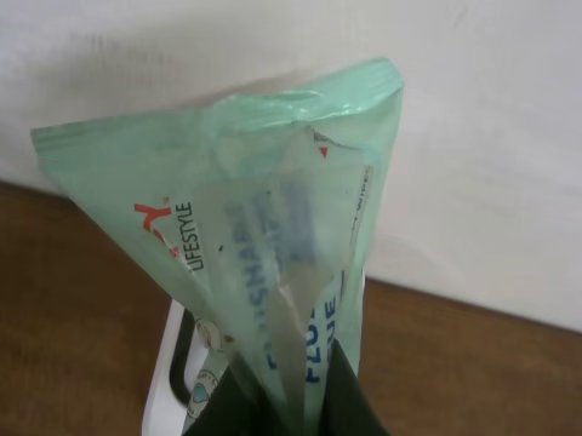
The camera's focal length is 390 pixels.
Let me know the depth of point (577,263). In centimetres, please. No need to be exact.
22 centimetres
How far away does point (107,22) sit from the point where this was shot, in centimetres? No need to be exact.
17 centimetres
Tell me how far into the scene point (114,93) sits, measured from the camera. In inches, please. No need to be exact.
8 inches
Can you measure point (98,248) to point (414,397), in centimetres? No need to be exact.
23 centimetres
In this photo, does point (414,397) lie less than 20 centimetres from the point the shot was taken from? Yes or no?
No
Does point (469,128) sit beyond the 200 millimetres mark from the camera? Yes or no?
No
